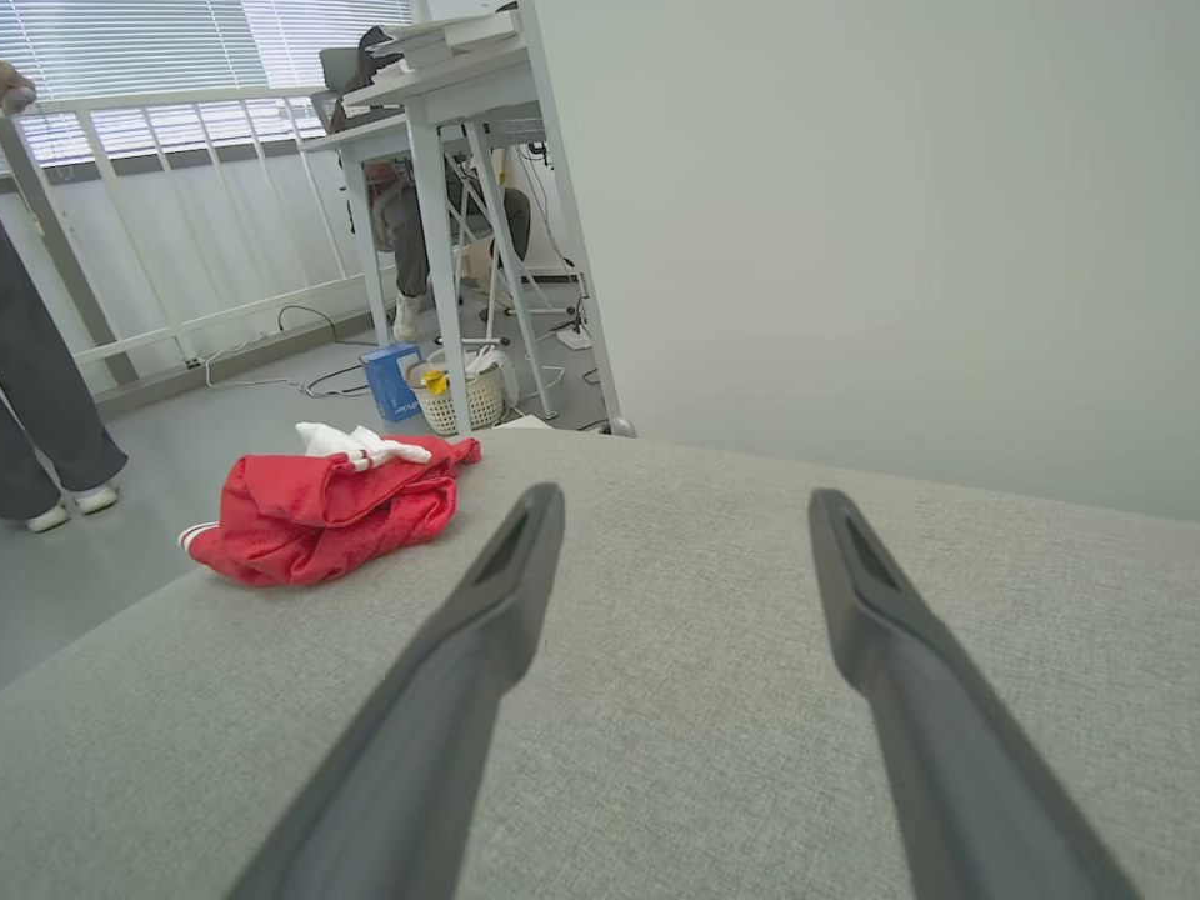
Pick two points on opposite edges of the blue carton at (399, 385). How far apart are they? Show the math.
Actual span ≈ 19.2 cm
Edges: (387, 347), (410, 416)
Span in pixels = √((410 - 387)² + (416 - 347)²) = 73 px
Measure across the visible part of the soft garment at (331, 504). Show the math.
Actual span ≈ 7.6 cm
Edges: (325, 456), (340, 576)
Span in pixels = √((340 - 325)² + (576 - 456)²) = 121 px
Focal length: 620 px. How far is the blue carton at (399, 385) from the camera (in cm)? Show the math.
Distance from the camera = focal length · actual span / span in pixels = 620 · 19.2 / 73 = 163.1 cm
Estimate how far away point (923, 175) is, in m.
0.491
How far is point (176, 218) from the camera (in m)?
2.281
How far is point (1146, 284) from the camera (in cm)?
43.1
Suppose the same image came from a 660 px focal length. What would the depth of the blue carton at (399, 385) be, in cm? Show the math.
Distance from the camera = focal length · actual span / span in pixels = 660 · 19.2 / 73 = 173.6 cm
